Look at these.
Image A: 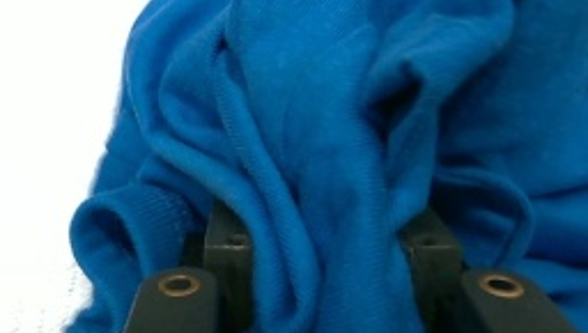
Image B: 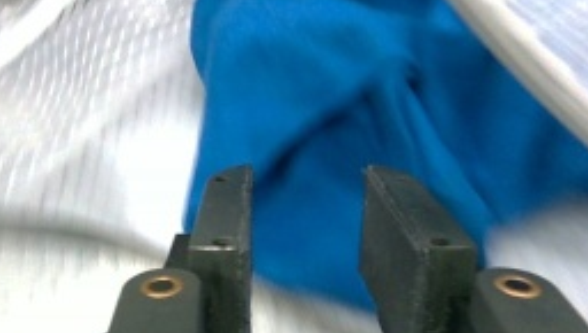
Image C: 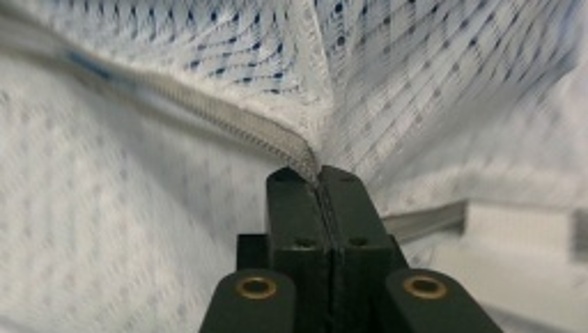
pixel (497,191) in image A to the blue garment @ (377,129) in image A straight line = 3 centimeters.
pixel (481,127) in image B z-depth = 14 centimeters.
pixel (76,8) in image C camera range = 14 centimeters.
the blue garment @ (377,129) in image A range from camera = 9 centimeters.
